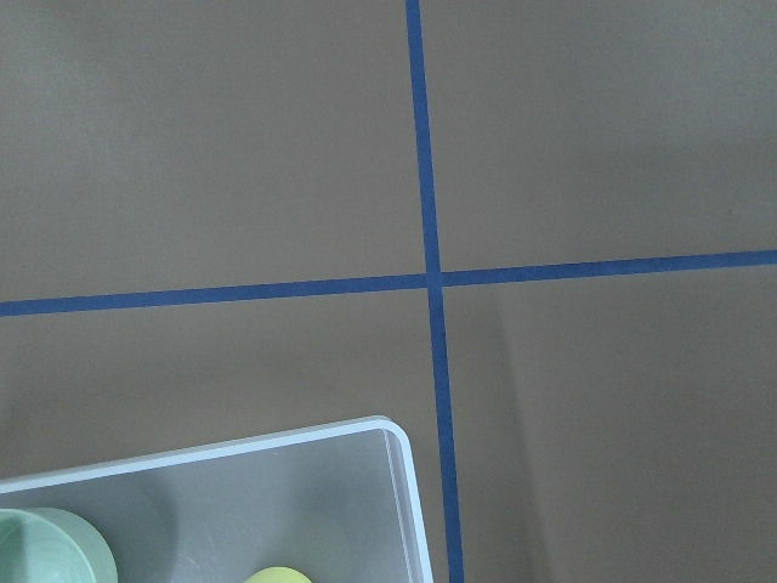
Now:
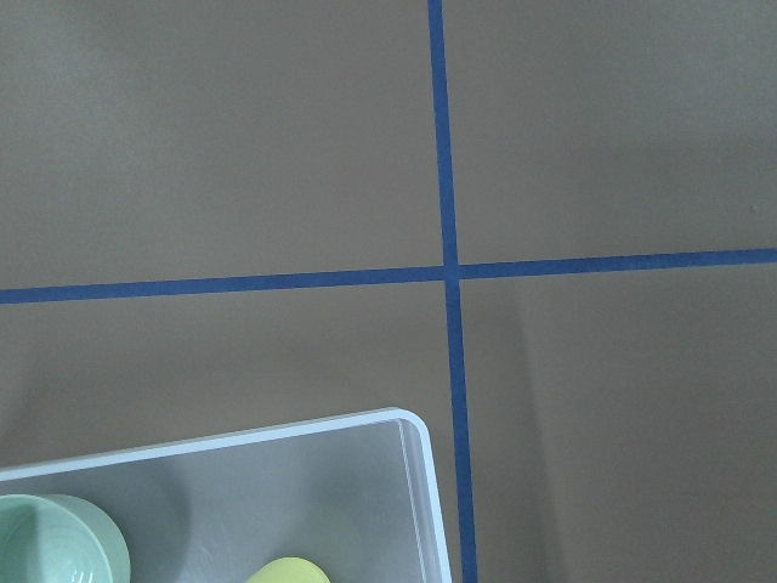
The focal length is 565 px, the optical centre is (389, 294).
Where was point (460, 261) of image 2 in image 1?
[442, 269]
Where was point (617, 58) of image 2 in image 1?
[595, 65]
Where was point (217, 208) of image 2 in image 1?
[200, 219]
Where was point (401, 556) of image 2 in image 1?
[388, 564]
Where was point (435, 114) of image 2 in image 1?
[416, 123]
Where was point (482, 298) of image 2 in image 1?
[465, 305]
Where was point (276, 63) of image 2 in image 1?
[256, 73]
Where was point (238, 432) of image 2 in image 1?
[224, 443]
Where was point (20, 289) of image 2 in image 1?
[2, 303]
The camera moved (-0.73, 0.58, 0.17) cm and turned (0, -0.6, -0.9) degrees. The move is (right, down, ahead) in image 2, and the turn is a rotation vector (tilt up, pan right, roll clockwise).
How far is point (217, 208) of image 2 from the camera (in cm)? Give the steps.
Same point in image 1: (200, 219)
Lens distortion: small
Without the rotation = (200, 219) rotated by (0, 0.6, 0.9) degrees = (208, 216)
Parallax in x = 208 - 217 = -9 px, too small to triangulate
Depth by eye ≈ 39.3 cm
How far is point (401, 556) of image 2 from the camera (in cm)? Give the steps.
Same point in image 1: (388, 564)
Lens distortion: small
Without the rotation = (388, 564) rotated by (0, 0.6, 0.9) degrees = (390, 564)
Parallax in x = 390 - 401 = -11 px
Pixels from centre = 390 - 389 = 1 px
Depth = (focal length * move right - pixels from centre * move ahead) / parallax = (565 * (-0.73) - 1 * 0.17) / (-11) = (-412.45 - 0.17) / (-11) = -412.62 / (-11) = 37.5 cm
